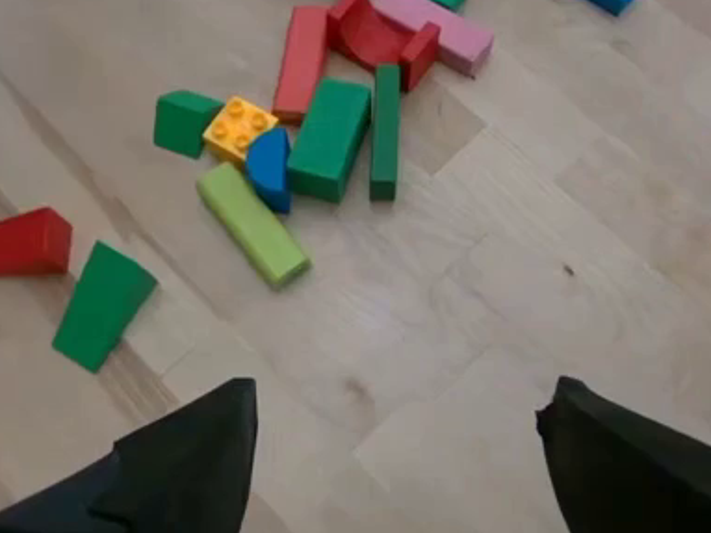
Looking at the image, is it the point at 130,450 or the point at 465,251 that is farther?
the point at 465,251

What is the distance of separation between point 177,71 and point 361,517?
0.937 ft

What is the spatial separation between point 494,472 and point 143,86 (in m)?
0.306

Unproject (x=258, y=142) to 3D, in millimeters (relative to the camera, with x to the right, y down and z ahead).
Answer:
(-53, -67, 330)

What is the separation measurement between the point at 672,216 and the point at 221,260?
0.833 feet

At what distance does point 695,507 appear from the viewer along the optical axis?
66mm

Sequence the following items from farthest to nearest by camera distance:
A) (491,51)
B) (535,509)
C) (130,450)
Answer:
(491,51) → (535,509) → (130,450)

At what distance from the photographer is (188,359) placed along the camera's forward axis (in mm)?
320

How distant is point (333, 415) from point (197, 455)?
243mm

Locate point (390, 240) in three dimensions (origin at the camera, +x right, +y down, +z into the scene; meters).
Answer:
(0.020, -0.014, 0.339)

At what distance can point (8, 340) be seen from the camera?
0.327 m

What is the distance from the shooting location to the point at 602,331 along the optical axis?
31.8 cm

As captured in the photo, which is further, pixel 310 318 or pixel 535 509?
pixel 310 318

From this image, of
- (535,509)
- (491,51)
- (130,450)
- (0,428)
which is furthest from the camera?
(491,51)

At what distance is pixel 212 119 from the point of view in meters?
0.356

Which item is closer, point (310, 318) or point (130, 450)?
point (130, 450)

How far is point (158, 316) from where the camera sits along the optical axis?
12.93 inches

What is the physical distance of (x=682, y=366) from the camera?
1.017 ft

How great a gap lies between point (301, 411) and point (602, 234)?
0.191 m

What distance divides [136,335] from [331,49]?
0.686 feet

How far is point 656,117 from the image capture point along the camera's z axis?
0.359 m

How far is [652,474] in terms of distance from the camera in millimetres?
73

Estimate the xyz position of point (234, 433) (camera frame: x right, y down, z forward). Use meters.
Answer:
(-0.018, 0.024, 0.086)
